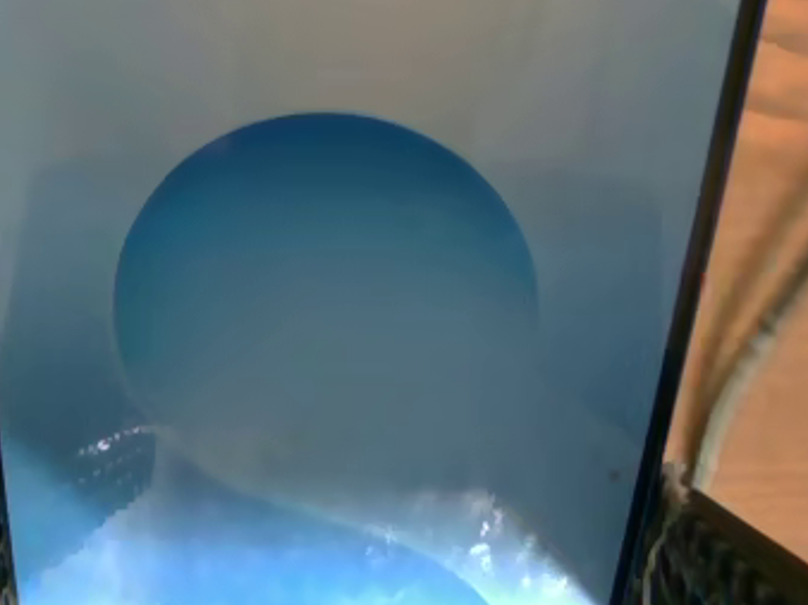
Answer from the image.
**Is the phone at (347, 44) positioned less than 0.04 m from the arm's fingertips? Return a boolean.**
False

